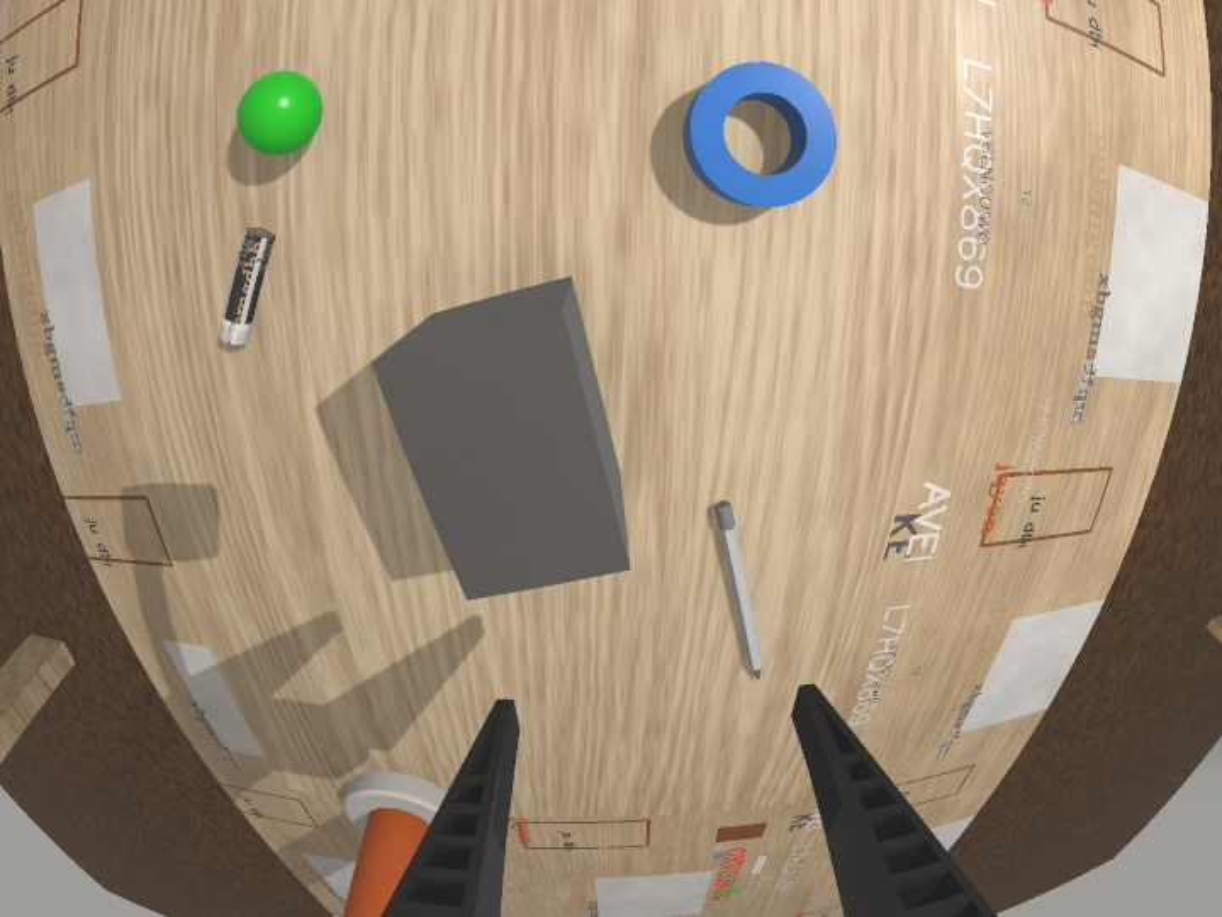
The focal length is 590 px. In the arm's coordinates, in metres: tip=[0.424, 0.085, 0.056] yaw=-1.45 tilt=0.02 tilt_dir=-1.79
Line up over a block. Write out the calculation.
Block: at (510, 440)
Spot straight below the gripper: (625, 452)
Offset right in the picture: about -0.039 m
Offset up in the picture: about 0.039 m
Picture right, in the arm's axes = (cos(yaw), sin(yaw)) = (cos(-1.45), sin(-1.45)) = (0.121, -0.993)
Picture up, in the arm's axes = (-sin(yaw), cos(yaw)) = (0.993, 0.121)
Move = offset right * picture right + offset up * picture up = -0.039 * (0.121, -0.993) + 0.039 * (0.993, 0.121) = (0.034, 0.043) m
Goal = tip + move = (0.424, 0.085) + (0.034, 0.043) = (0.458, 0.128) m
Length of the move = sqrt(0.034^2 + 0.043^2) = 0.055 m
Lined up before moving (within 0.02 m)? 0.055 >= 0.02, so no
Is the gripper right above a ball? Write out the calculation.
Ball: at (279, 112)
Spot straight below the gripper: (625, 452)
Offset right in the picture: about -0.122 m
Offset up in the picture: about 0.154 m
Picture right, in the arm's axes = (cos(yaw), sin(yaw)) = (cos(-1.45), sin(-1.45)) = (0.121, -0.993)
Picture up, in the arm's axes = (-sin(yaw), cos(yaw)) = (0.993, 0.121)
Move = offset right * picture right + offset up * picture up = -0.122 * (0.121, -0.993) + 0.154 * (0.993, 0.121) = (0.138, 0.140) m
Goal = tip + move = (0.424, 0.085) + (0.138, 0.140) = (0.562, 0.225) m
Length of the move = sqrt(0.138^2 + 0.140^2) = 0.197 m
Lined up (within 0.02 m)? 0.197 >= 0.02, so no
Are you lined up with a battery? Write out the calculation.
Battery: at (246, 286)
Spot straight below the gripper: (625, 452)
Offset right in the picture: about -0.157 m
Offset up in the picture: about 0.090 m
Picture right, in the arm's axes = (cos(yaw), sin(yaw)) = (cos(-1.45), sin(-1.45)) = (0.121, -0.993)
Picture up, in the arm's axes = (-sin(yaw), cos(yaw)) = (0.993, 0.121)
Move = offset right * picture right + offset up * picture up = -0.157 * (0.121, -0.993) + 0.090 * (0.993, 0.121) = (0.070, 0.167) m
Goal = tip + move = (0.424, 0.085) + (0.070, 0.167) = (0.494, 0.252) m
Length of the move = sqrt(0.070^2 + 0.167^2) = 0.181 m
Lined up (within 0.02 m)? 0.181 >= 0.02, so no
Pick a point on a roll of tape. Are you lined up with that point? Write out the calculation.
Roll of tape: at (798, 118)
Spot straight below the gripper: (625, 452)
Offset right in the picture: about 0.067 m
Offset up in the picture: about 0.142 m
Picture right, in the arm's axes = (cos(yaw), sin(yaw)) = (cos(-1.45), sin(-1.45)) = (0.121, -0.993)
Picture up, in the arm's axes = (-sin(yaw), cos(yaw)) = (0.993, 0.121)
Move = offset right * picture right + offset up * picture up = 0.067 * (0.121, -0.993) + 0.142 * (0.993, 0.121) = (0.149, -0.049) m
Goal = tip + move = (0.424, 0.085) + (0.149, -0.049) = (0.573, 0.036) m
Length of the move = sqrt(0.149^2 + (-0.049)^2) = 0.157 m
Lined up (within 0.02 m)? 0.157 >= 0.02, so no
